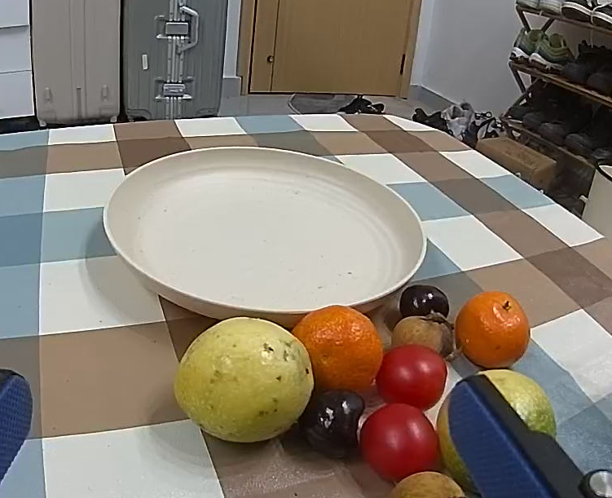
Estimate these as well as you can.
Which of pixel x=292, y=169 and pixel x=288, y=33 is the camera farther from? pixel x=288, y=33
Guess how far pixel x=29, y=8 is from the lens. around 1463 mm
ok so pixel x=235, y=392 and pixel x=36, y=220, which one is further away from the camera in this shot pixel x=36, y=220
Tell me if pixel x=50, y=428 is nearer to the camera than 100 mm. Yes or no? no
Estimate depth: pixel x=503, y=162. around 1739 mm
